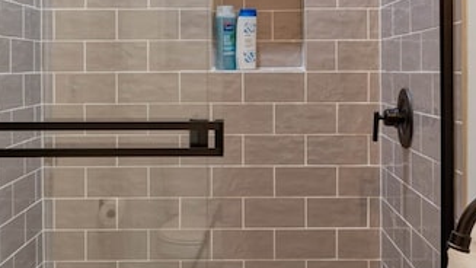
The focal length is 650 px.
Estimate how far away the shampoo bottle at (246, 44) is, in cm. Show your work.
Endpoints: (246, 8), (246, 71)
Physical size ≈ 22.8 cm
Size in the image = 71 − 8 = 63 px
Depth = focal length × physical size / size in the image = 650 × 22.8 / 63 = 235.2 cm
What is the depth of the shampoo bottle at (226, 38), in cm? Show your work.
Endpoints: (225, 5), (224, 71)
Physical size ≈ 21.8 cm
Size in the image = √((225 − 224)² + (71 − 5)²) = 66 px
Depth = focal length × physical size / size in the image = 650 × 21.8 / 66 = 214.7 cm
